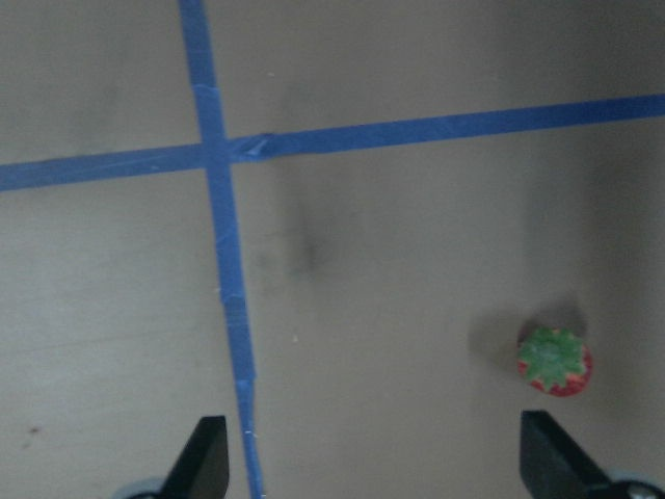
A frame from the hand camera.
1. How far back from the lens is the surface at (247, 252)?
around 20.9 cm
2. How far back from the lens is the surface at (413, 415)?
around 23.9 cm
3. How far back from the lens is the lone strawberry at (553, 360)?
around 21.3 cm
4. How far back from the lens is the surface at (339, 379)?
around 22.9 cm
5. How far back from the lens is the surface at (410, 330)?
around 22.9 cm
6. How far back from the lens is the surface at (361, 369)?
around 23.0 cm
